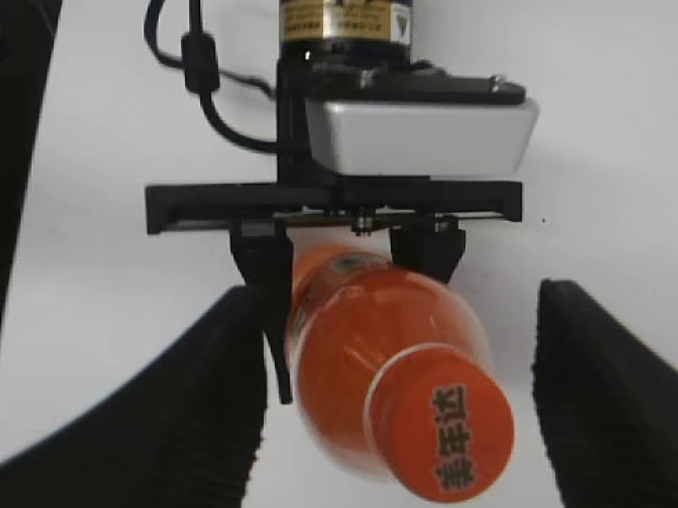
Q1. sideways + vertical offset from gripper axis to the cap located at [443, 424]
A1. 8 mm to the right / 31 mm down

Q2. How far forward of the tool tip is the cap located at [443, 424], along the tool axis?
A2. 11 mm

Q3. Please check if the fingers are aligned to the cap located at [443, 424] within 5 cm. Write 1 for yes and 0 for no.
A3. 1

